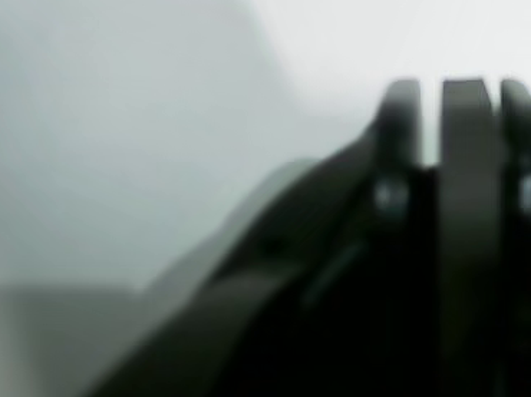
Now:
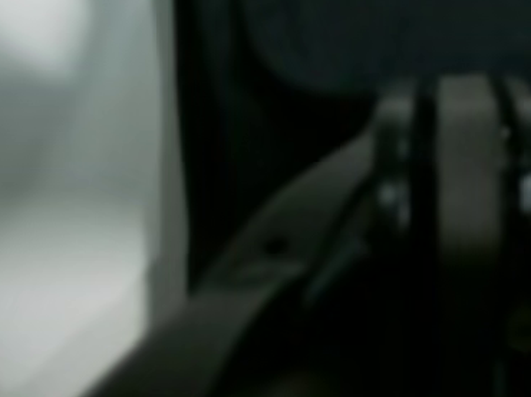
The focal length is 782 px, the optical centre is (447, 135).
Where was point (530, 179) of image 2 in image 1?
on the gripper
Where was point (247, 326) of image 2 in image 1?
on the gripper
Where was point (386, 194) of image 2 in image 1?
on the gripper
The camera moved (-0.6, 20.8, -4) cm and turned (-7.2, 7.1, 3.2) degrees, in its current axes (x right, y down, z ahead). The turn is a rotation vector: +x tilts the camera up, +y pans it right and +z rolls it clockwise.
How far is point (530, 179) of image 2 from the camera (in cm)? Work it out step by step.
Match in image 1: it moves with the camera, so can't triangulate
Estimated depth: about 9.8 cm
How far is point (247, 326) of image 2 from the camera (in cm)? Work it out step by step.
Match in image 1: it moves with the camera, so can't triangulate
Estimated depth: about 7.4 cm
